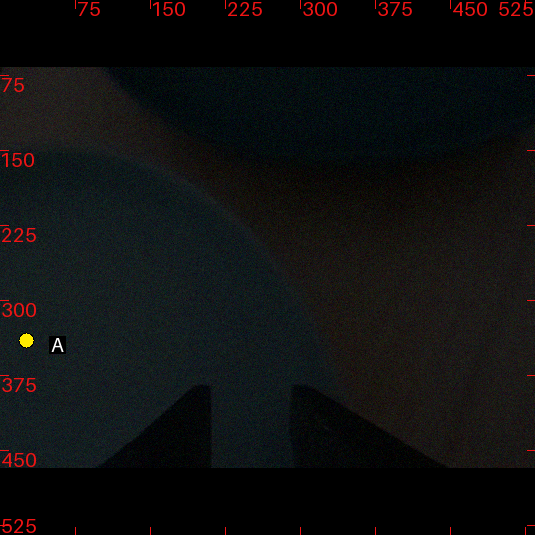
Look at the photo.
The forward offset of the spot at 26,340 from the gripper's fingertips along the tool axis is 6 cm.
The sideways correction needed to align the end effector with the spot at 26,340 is 8 cm left.
